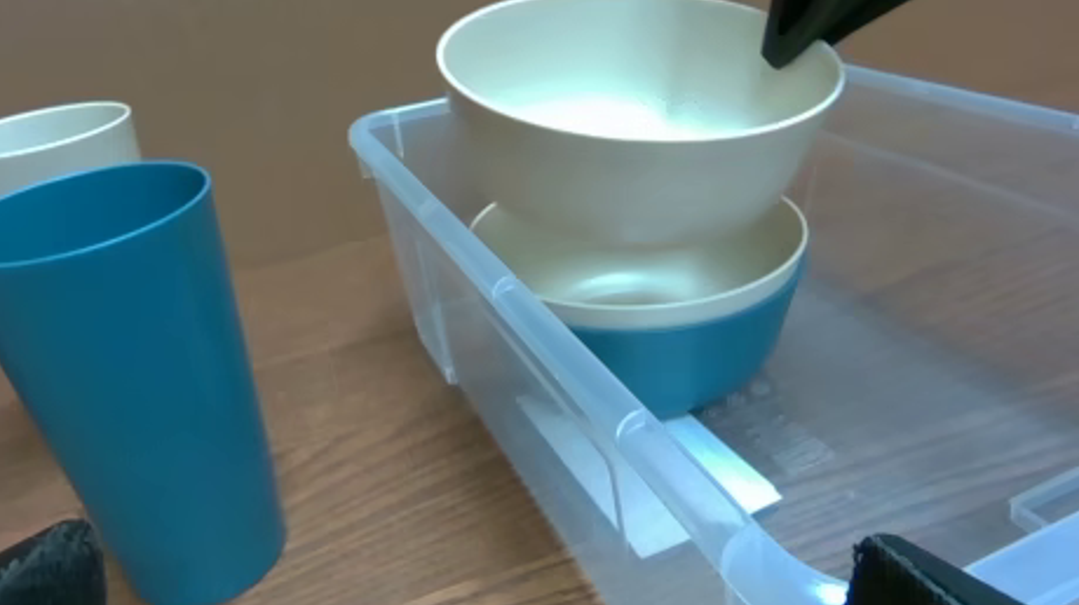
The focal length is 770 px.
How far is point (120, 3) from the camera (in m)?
0.497
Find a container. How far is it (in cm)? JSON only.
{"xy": [981, 413], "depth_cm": 36.0}
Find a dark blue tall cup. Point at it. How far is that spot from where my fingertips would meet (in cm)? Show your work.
Where the fingertips would meet: pixel (474, 561), depth ≈ 9.5 cm
Dark blue tall cup: pixel (85, 266), depth ≈ 23.0 cm
Ahead = object depth - fingertip depth = 23.0 - 9.5 = 13.5 cm
Right of the fingertips ≈ -11.9 cm
Down from the fingertips ≈ -4.1 cm
Distance = sqrt(ahead^2 + right^2 + down^2) = sqrt(13.5^2 + (-11.9)^2 + (-4.1)^2) = 18.5 cm
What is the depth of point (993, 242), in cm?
36.7
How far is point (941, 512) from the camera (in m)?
0.312
